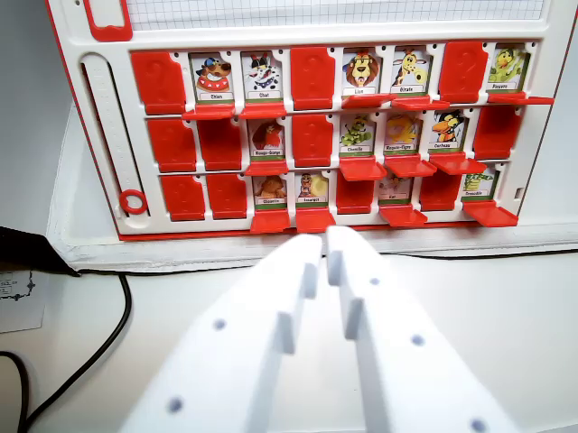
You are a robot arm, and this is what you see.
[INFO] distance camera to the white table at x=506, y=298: 253mm.
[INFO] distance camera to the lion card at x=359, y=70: 204mm.
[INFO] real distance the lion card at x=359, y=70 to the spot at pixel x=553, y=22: 119mm.
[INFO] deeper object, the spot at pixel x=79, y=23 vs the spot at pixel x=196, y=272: The spot at pixel x=196, y=272.
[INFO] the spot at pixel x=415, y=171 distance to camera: 201mm.
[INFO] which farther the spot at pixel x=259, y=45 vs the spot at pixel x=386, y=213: The spot at pixel x=386, y=213.
